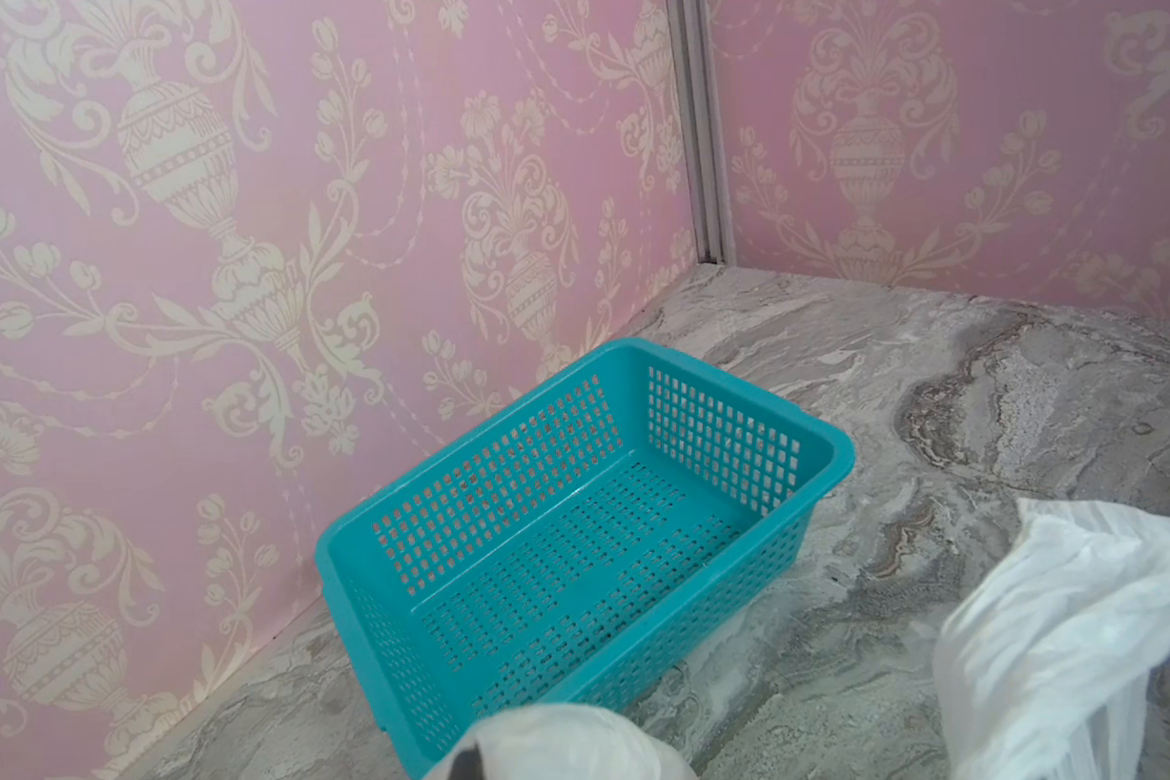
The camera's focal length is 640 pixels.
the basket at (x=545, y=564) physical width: 0.25 metres
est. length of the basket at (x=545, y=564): 0.37 metres
